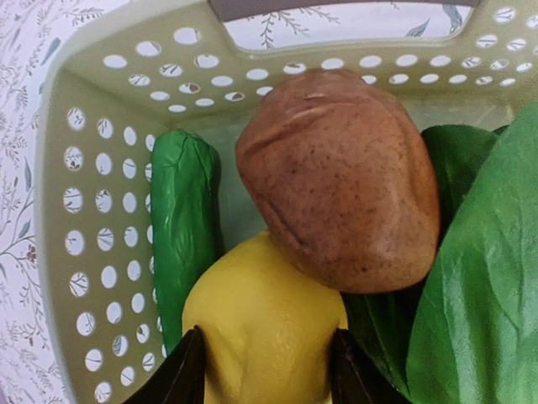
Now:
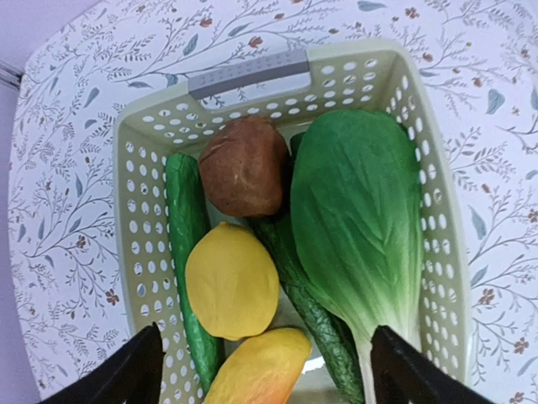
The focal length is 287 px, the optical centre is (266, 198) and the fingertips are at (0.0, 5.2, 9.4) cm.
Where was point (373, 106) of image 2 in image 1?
[510, 95]
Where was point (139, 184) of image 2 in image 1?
[94, 195]
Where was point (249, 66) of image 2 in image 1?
out of view
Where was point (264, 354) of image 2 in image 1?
out of view
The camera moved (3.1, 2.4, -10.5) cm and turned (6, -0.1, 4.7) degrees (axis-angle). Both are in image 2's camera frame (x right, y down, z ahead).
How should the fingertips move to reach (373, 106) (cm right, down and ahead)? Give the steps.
Same point in image 1: (510, 95)
Lens distortion: too large to triangulate
Depth ≈ 21.0 cm
Right of the camera ≈ 8.5 cm
Down from the camera ≈ -7.3 cm
From the fingertips = (right, down, depth) - fingertips = (8.5, -7.3, 21.0) - (0.0, 5.2, 9.4) = (8.5, -12.5, 11.6) cm
Would closing now pinch that exact spot? no
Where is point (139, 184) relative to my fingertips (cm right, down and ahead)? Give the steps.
Same point in image 1: (94, 195)
Lens distortion: noticeable, but triangulation still works here
Corrected for the turn = (94, 195) rotated by (-6, 0.1, -4.7) degrees = (95, 239)
Disparity in y = 239 - 184 = 55 px
Pixels from centre = 239 - 198 = 41 px
Depth = (focal length * move down - pixels from centre * move ahead) / disparity = (287 * 2.4 - 41 * (-10.5)) / 55 = (688.8 - (-430.5)) / 55 = 1119.3 / 55 = 20.4 cm
Right of the camera ≈ -9.7 cm
Down from the camera ≈ -1.0 cm
From the fingertips = (right, down, depth) - fingertips = (-9.7, -1.0, 20.4) - (0.0, 5.2, 9.4) = (-9.7, -6.2, 11.0) cm
Would closing now pinch that exact spot? no
